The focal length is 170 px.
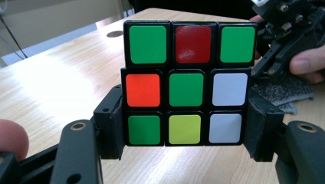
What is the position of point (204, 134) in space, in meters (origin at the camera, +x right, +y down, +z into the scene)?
(0.022, 0.022, 0.087)

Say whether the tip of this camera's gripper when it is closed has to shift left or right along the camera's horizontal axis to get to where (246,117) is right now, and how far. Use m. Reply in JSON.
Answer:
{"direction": "right", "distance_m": 0.033}

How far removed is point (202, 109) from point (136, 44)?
0.045 metres

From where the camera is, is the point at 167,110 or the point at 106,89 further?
the point at 106,89

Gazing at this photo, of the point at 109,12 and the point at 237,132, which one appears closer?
the point at 237,132

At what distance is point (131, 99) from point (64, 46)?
1.436 ft

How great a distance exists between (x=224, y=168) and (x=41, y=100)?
0.932ft

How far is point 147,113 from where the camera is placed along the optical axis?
85 mm

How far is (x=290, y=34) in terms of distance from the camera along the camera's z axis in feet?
0.621

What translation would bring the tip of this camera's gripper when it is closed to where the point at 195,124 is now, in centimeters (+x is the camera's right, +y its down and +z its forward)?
(0.8, 0.9, -2.8)

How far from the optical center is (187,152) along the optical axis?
0.180 meters

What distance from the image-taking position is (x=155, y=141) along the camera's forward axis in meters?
0.088

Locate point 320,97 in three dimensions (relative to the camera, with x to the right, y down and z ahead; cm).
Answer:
(21.6, 0.8, 22.6)

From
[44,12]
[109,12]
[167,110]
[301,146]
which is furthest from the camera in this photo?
[109,12]

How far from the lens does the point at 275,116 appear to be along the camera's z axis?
71 mm

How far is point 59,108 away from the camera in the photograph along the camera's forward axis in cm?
25.0

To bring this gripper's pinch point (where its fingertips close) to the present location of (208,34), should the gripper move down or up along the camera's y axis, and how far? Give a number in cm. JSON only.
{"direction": "up", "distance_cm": 3.3}

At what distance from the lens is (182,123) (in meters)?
0.085

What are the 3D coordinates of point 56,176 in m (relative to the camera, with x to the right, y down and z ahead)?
(-0.031, 0.024, 0.048)

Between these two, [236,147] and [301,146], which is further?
[236,147]

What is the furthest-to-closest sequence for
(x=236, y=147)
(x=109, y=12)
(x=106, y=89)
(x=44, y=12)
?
(x=109, y=12) → (x=44, y=12) → (x=106, y=89) → (x=236, y=147)

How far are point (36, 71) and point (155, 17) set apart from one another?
37.4 cm

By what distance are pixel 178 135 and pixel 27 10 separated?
1.603m

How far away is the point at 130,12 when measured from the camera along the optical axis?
1.867 m

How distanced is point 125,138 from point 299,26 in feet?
0.726

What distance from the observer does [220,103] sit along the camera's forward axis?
8.2 centimetres

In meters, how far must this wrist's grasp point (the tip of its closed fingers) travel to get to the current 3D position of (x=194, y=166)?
0.091
